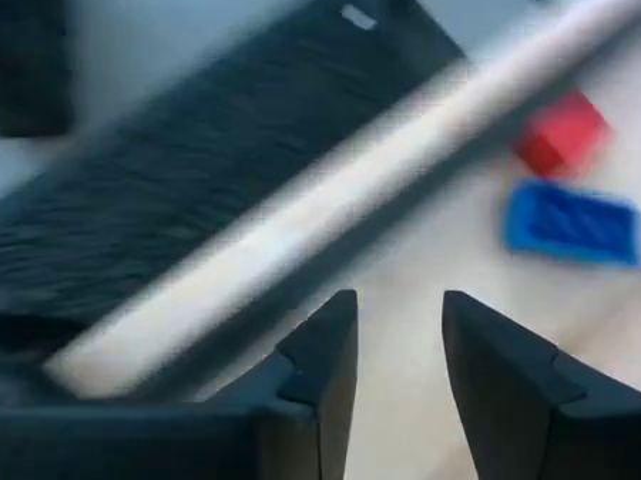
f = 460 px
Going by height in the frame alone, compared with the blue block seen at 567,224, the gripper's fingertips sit lower.
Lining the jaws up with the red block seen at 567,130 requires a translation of 3.9 in to the right and 0.9 in up.
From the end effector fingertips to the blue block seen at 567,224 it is 5.9 in.
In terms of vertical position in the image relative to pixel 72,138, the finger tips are further down.
